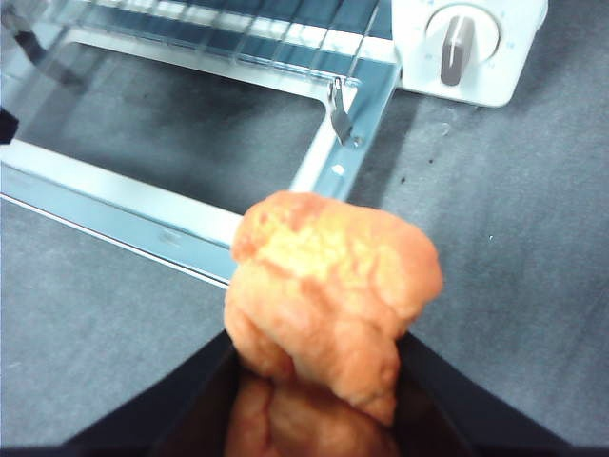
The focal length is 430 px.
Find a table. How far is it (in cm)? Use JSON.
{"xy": [514, 239], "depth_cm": 25.4}
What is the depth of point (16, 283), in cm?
30.3
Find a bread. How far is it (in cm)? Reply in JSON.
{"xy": [328, 285], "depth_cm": 9.0}
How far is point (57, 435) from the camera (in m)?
0.26
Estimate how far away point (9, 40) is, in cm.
39.9
